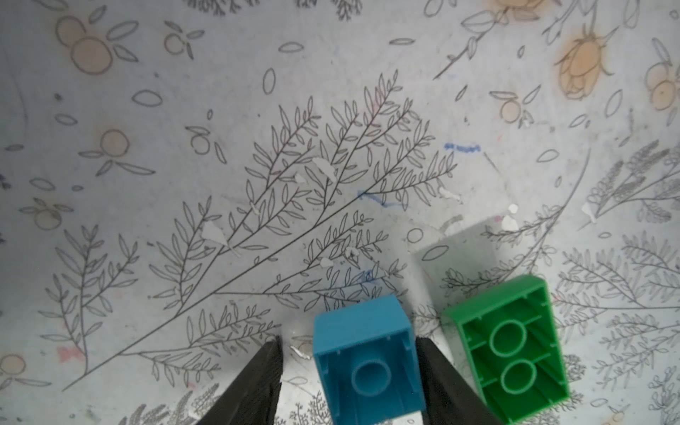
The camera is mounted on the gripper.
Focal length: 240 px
**Question:** Of the two ends of the x-interval covering the light blue brick at (365, 353) and the green brick at (511, 341), which, right or left, is set by the light blue brick at (365, 353)?
**Answer:** left

**Question:** Which half of the picture (left or right) would you mask so that the green brick at (511, 341) stays visible?
**Answer:** left

